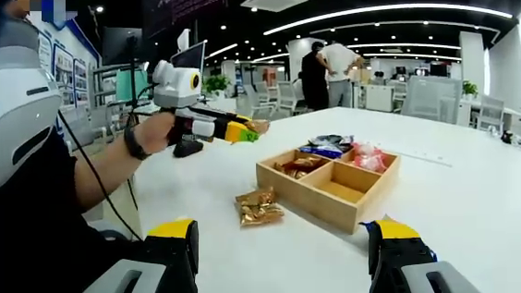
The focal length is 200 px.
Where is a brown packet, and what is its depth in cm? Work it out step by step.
Position in the image: (258, 209)
Edges: (239, 211), (275, 204)
Size in the image = √((275 - 239)² + (211 - 204)²) = 37 px
Real size ≈ 5.5 cm
Distance = focal length · real size / size in the image = 200 · 5.5 / 37 = 29.7 cm
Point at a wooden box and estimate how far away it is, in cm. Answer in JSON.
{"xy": [339, 190], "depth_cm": 32.2}
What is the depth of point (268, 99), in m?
4.381
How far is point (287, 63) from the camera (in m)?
5.215
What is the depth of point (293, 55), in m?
5.108
